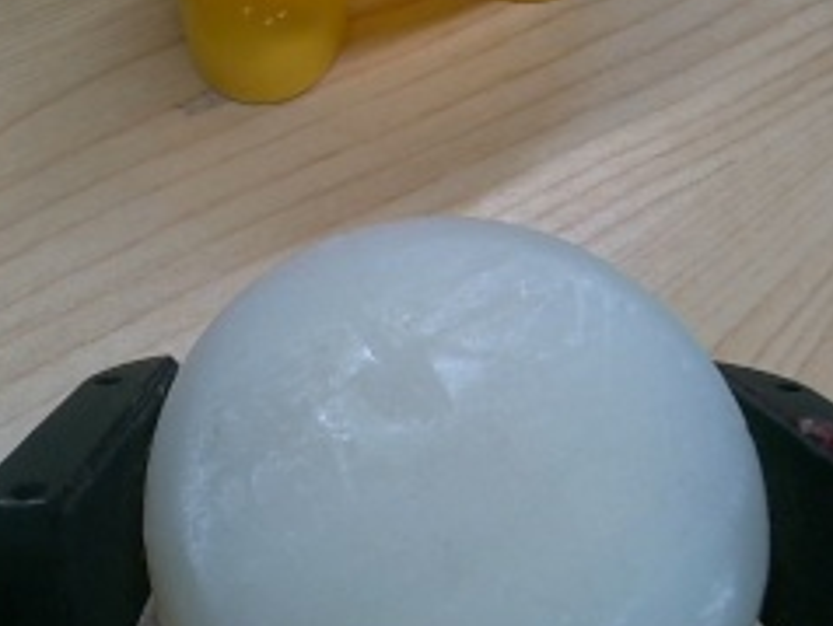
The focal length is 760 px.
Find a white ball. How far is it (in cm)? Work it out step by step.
Pixel: (456, 515)
Endpoints: (148, 501), (761, 501)
Size in pixels = 761 - 148 = 613 px
True size ~ 6.1 cm
Depth = focal length * true size / size in pixels = 760 * 6.1 / 613 = 7.6 cm
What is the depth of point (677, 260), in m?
0.13
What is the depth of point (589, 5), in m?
0.16
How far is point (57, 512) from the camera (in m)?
0.07
